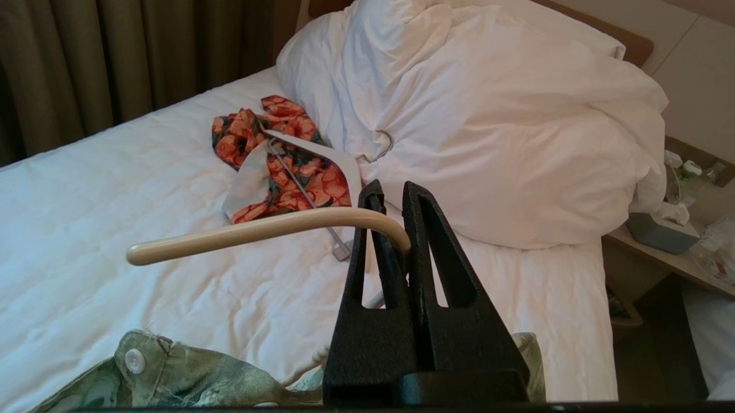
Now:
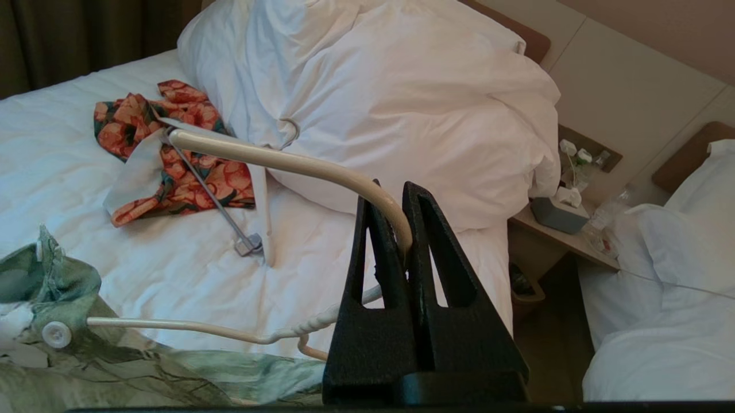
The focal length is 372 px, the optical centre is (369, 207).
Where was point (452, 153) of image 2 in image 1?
[548, 165]
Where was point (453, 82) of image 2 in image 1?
[551, 92]
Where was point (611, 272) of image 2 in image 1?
[728, 300]
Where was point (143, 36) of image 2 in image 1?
[240, 56]
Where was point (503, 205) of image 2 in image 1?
[600, 220]
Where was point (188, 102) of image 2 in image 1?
[288, 115]
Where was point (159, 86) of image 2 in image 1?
[262, 101]
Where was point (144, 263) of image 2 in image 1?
[256, 263]
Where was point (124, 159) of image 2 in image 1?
[236, 168]
